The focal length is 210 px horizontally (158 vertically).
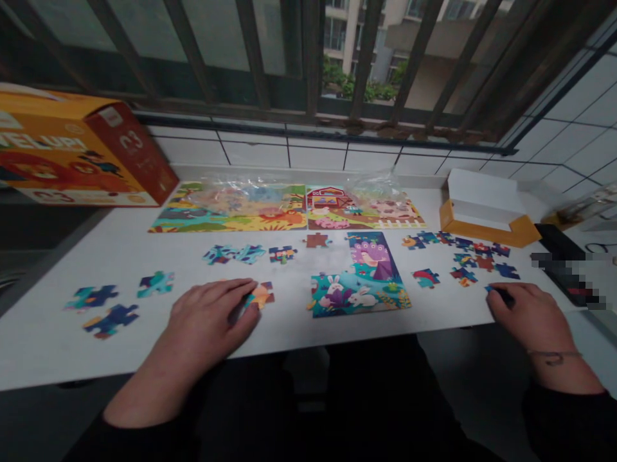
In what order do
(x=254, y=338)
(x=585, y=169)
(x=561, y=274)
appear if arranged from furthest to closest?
(x=585, y=169)
(x=561, y=274)
(x=254, y=338)

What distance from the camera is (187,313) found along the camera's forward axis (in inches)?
11.71

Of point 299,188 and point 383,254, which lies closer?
point 383,254

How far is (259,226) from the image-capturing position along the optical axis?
1.612ft

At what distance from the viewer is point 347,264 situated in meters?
0.41

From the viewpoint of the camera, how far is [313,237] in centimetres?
46.4

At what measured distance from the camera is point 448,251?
1.401ft

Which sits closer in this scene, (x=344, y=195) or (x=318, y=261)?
(x=318, y=261)

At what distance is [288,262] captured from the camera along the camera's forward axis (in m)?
0.42

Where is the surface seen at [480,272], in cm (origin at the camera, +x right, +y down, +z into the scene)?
(37.2, 12.2, 38.1)

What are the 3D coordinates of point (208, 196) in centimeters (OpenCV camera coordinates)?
(-22.3, -10.8, 54.0)

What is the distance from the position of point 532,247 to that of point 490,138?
407mm

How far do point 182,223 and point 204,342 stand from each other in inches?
12.96

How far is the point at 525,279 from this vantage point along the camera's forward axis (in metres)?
0.36

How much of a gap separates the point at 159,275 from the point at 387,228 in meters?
0.46

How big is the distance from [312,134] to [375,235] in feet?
1.16

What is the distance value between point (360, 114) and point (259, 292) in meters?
0.55

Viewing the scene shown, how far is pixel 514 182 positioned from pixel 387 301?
2.071 ft

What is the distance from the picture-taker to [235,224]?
1.623 feet

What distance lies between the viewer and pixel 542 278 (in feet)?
1.18

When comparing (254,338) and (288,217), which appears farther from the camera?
(288,217)

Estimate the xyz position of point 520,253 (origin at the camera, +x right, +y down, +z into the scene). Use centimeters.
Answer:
(52.0, 7.6, 41.2)

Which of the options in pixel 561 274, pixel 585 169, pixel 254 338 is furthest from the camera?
pixel 585 169
